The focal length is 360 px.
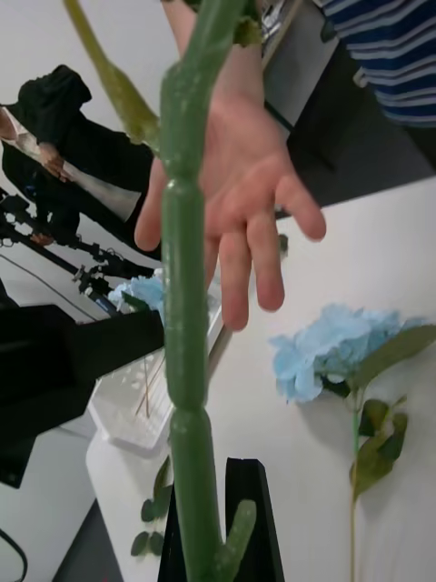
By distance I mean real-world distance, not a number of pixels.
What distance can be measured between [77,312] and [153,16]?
1.78 m

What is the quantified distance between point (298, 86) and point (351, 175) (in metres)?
1.07

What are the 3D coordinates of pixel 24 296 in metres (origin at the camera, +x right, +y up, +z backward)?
(-1.052, -0.026, -1.983)

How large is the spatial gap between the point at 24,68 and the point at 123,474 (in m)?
2.04

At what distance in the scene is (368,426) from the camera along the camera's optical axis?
359 mm

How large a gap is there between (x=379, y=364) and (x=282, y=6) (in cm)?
224.8

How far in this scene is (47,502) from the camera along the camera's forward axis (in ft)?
7.18

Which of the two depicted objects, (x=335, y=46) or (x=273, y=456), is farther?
(x=335, y=46)

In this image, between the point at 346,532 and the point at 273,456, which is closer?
the point at 346,532

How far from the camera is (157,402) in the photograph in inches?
30.88

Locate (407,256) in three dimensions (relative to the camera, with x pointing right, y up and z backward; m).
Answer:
(0.244, 0.044, -0.446)

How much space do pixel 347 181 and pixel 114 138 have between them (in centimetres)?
122.8

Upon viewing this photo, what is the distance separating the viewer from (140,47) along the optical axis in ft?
6.71

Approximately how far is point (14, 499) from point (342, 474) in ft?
7.92

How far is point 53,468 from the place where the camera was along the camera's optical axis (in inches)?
85.97

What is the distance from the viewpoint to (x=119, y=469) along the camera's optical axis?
788mm

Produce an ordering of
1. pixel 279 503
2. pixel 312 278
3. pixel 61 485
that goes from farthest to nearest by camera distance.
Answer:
pixel 61 485 → pixel 312 278 → pixel 279 503

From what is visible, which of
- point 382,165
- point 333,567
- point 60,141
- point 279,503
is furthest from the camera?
point 382,165

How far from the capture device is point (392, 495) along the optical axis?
32.4 centimetres

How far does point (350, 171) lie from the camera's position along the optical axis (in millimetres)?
1966

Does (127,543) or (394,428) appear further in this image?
(127,543)

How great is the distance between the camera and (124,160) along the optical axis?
1.55 m

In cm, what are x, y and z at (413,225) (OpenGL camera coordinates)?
(26.2, 8.6, -46.3)
